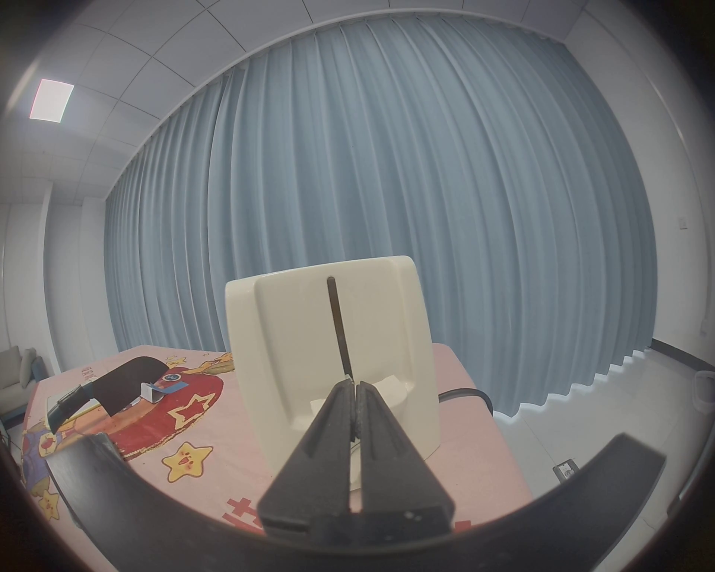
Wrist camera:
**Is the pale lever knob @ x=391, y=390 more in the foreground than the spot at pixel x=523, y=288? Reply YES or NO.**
YES

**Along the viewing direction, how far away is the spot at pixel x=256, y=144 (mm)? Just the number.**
886

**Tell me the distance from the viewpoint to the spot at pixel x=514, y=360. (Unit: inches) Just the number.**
29.3

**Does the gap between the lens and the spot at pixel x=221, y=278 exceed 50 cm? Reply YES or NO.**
YES

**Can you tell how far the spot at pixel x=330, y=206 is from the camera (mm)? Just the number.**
839

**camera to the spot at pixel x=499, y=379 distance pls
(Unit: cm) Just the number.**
77.0

